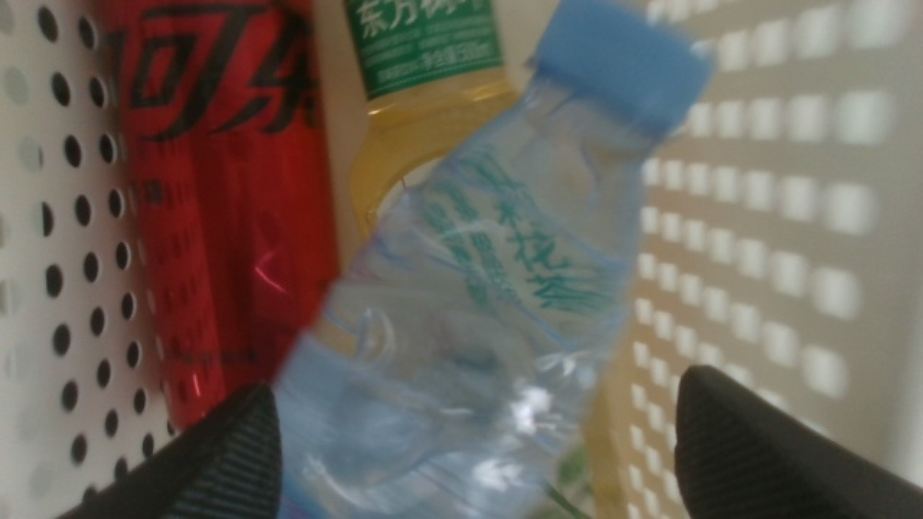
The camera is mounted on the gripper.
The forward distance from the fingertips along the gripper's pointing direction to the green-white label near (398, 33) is ten centimetres.
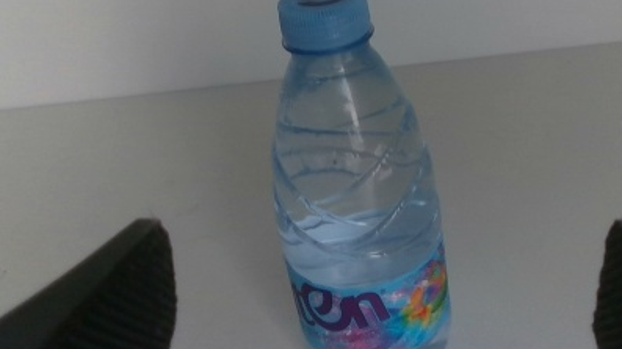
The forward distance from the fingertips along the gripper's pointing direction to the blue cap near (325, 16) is thirteen centimetres.
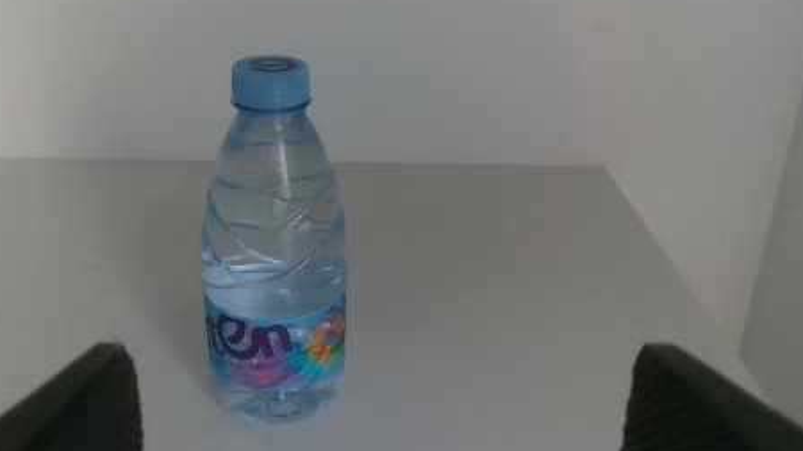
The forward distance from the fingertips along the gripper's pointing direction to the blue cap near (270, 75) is twenty-one centimetres.
